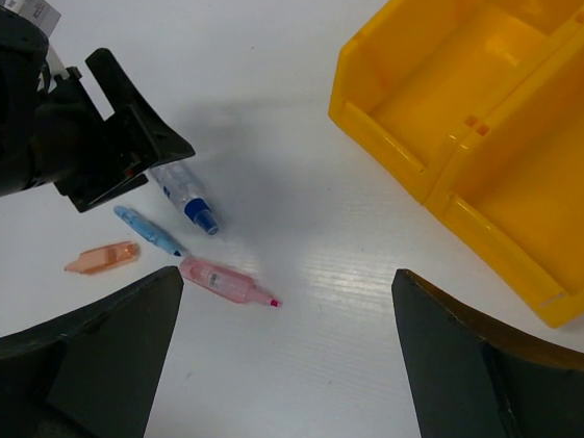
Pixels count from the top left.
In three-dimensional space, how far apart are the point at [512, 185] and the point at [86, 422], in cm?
31.4 cm
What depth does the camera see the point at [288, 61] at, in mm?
431 mm
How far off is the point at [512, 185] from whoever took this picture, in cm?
30.8 cm
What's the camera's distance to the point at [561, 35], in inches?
9.7 in
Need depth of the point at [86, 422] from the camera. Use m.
0.087 m
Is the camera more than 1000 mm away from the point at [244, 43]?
No
